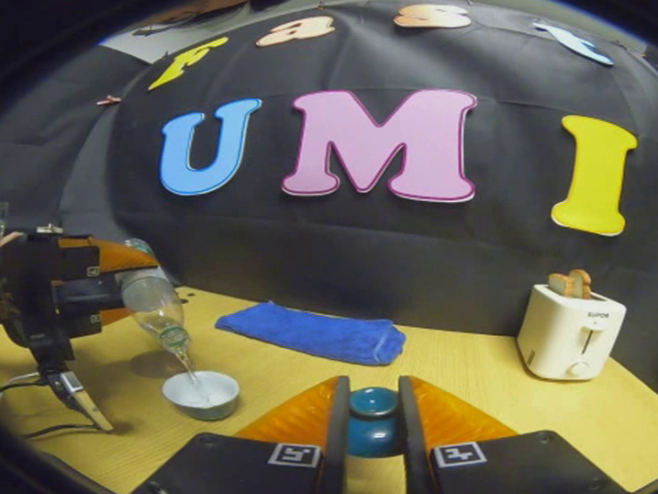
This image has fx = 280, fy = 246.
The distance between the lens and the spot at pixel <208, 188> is 658 mm.
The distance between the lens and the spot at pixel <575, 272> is 346 mm.
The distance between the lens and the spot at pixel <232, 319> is 525 mm.
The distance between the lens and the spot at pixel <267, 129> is 563 mm.
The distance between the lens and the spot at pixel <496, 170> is 419 mm.
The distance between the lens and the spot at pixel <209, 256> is 708 mm.
